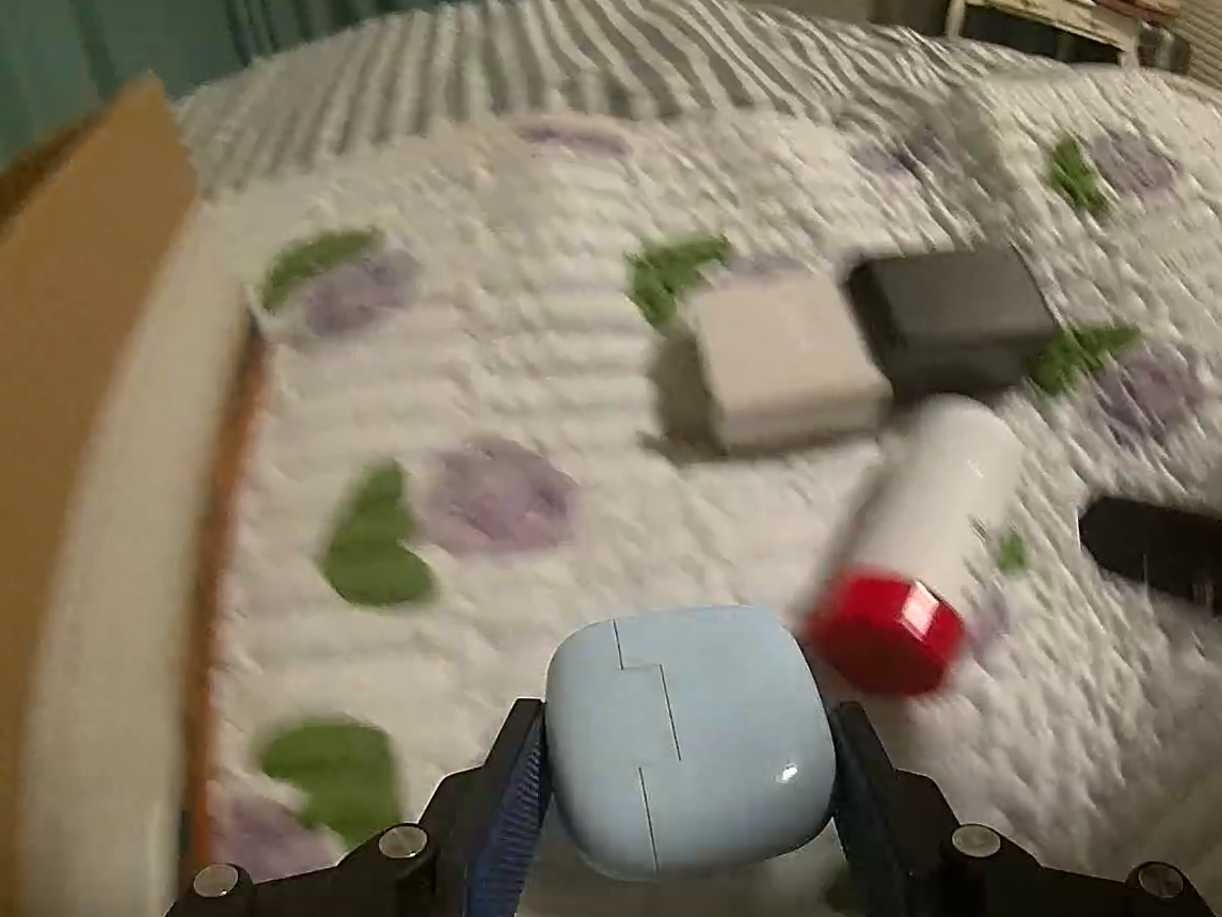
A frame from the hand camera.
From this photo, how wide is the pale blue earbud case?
4.5 cm
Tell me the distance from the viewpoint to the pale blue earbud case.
9.7 cm
